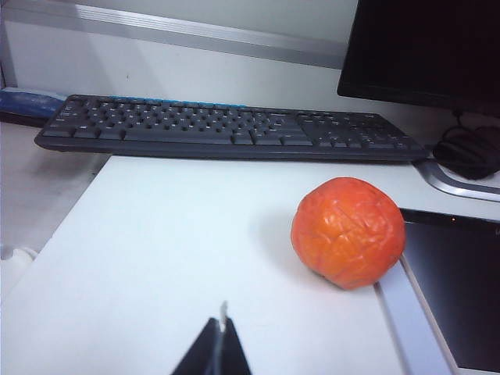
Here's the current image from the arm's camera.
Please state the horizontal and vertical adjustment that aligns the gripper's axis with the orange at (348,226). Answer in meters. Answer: Go 0.064 meters right and 0.047 meters down.
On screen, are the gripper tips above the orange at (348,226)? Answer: No.
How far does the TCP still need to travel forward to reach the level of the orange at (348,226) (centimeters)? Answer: Looks like 11.5 centimeters.
